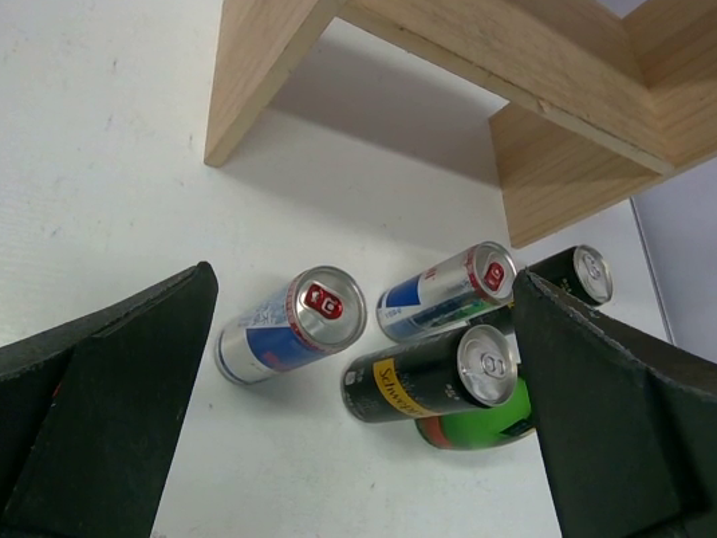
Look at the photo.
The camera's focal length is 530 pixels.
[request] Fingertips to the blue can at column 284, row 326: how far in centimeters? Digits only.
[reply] 17
